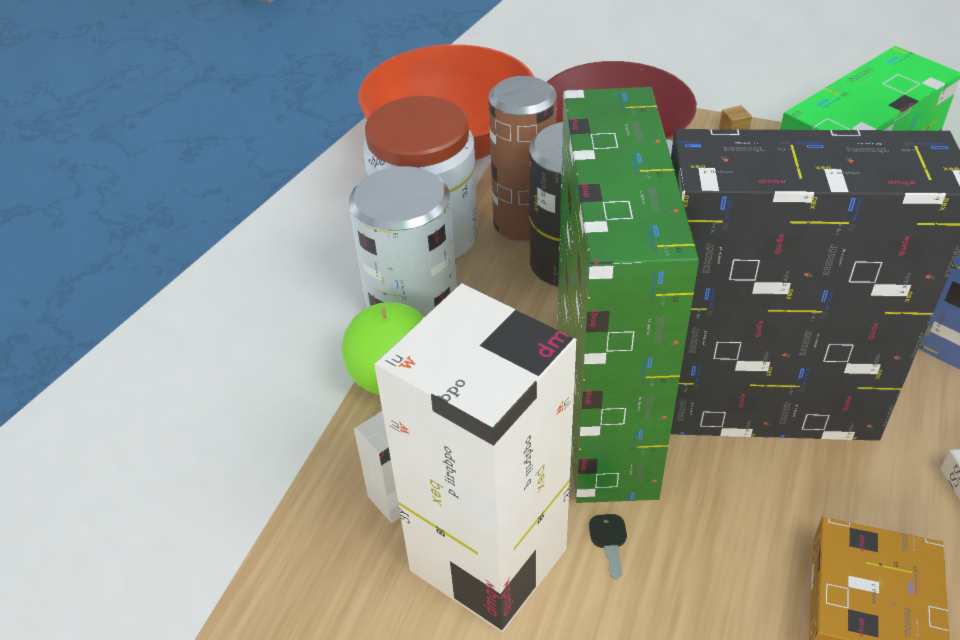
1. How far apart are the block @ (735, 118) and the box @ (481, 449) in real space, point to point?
Estimated: 0.573 m.
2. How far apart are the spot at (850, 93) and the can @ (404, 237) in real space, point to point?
Estimated: 0.435 m.
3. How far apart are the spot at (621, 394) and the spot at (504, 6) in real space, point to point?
Estimated: 0.705 m.
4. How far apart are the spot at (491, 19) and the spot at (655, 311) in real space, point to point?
Estimated: 0.692 m.
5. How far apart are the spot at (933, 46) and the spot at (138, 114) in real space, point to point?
Estimated: 1.957 m.
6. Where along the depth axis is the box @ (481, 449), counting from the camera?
About 0.450 m.
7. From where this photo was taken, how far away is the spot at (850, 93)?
It's 0.840 m away.
